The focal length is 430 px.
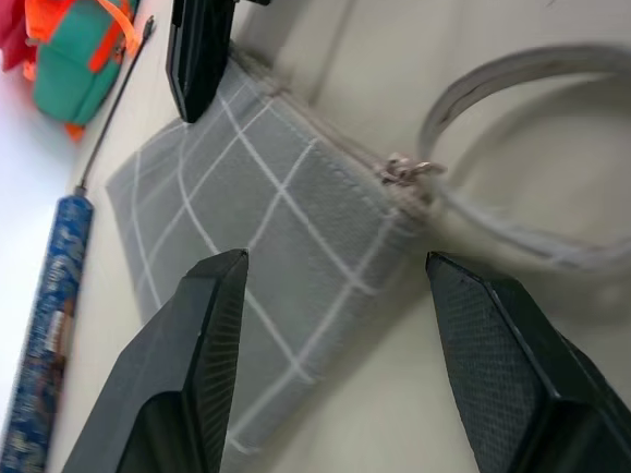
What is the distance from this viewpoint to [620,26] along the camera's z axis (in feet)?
0.27

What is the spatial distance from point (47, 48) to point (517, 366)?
66.9cm

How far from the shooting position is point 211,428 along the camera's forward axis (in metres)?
0.07

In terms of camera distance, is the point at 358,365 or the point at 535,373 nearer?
the point at 535,373

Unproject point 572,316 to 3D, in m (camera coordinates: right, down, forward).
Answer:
(0.042, 0.013, 0.071)

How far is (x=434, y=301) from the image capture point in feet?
0.33

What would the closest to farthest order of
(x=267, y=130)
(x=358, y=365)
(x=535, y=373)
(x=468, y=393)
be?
(x=535, y=373) → (x=468, y=393) → (x=358, y=365) → (x=267, y=130)

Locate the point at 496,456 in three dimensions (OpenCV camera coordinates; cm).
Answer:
(2.9, 3.6, 6.9)

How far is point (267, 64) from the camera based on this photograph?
20.4 centimetres

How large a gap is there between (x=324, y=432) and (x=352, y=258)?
46mm

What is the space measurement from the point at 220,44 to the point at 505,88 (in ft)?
0.52

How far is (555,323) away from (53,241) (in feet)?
1.53

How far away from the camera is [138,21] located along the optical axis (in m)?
0.56

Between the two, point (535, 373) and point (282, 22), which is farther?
point (282, 22)

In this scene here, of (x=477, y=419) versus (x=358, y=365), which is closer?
(x=477, y=419)

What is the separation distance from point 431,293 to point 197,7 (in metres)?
0.18

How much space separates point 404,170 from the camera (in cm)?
10.7

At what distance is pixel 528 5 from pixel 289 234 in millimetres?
87

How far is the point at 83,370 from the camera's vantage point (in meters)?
0.33

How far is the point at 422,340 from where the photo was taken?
9.5cm

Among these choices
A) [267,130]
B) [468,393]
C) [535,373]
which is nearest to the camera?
[535,373]

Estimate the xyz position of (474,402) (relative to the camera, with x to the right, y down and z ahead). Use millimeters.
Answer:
(29, 31, 79)

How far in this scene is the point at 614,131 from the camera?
7.9cm
